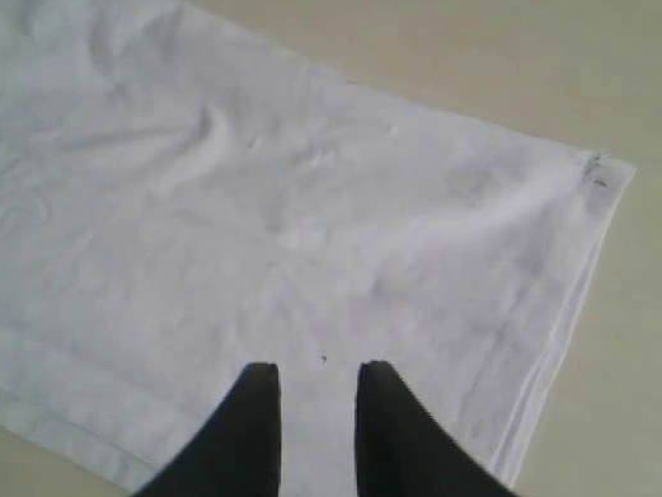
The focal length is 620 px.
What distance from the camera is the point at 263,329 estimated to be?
316 mm

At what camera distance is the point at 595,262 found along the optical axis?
1.058 feet

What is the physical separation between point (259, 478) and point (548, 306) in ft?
0.848

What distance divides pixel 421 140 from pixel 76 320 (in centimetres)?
20.3

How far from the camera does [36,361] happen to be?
31.3 cm

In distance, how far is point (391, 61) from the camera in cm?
34.9

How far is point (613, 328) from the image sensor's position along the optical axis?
31.5cm

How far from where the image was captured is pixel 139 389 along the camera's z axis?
310 millimetres

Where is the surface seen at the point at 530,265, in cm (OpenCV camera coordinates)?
(10.1, 0.8, 32.2)

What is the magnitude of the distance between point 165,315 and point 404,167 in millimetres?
147

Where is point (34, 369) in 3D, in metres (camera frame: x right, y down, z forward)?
(-0.148, 0.060, 0.313)

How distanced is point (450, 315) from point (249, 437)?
0.240m

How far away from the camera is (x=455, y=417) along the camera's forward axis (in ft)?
1.005

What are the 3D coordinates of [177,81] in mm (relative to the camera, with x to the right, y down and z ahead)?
(-86, -93, 347)

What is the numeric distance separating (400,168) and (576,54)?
0.118 m

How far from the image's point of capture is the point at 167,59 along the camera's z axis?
0.351 m

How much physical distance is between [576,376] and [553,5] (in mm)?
204

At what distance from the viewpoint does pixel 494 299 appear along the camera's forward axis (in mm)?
318
